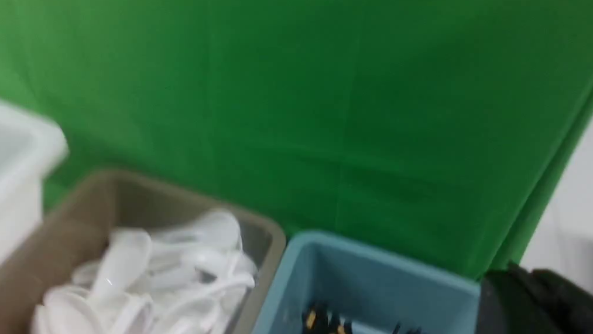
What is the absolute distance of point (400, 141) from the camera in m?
0.478

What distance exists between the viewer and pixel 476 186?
19.06 inches

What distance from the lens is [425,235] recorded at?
540mm

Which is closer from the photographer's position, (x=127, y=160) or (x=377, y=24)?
(x=377, y=24)

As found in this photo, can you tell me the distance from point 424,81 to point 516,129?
88 millimetres

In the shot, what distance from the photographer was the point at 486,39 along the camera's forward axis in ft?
1.300

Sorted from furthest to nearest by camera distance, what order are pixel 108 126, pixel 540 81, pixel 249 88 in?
pixel 108 126, pixel 249 88, pixel 540 81

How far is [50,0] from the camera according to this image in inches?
19.40

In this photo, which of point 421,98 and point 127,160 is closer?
point 421,98

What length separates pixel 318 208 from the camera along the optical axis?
56.0 centimetres

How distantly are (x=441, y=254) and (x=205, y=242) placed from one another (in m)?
0.250

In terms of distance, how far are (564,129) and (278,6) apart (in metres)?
0.252

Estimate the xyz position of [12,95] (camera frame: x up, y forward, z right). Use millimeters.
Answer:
(76, 587, -302)

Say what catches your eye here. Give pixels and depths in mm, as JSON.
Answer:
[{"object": "green backdrop", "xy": [291, 66], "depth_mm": 461}]

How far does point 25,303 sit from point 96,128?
186 mm

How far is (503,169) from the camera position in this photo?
1.525 feet

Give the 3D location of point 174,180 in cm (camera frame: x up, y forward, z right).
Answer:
(-1.5, 59.4, -13.4)

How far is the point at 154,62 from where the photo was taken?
503 mm
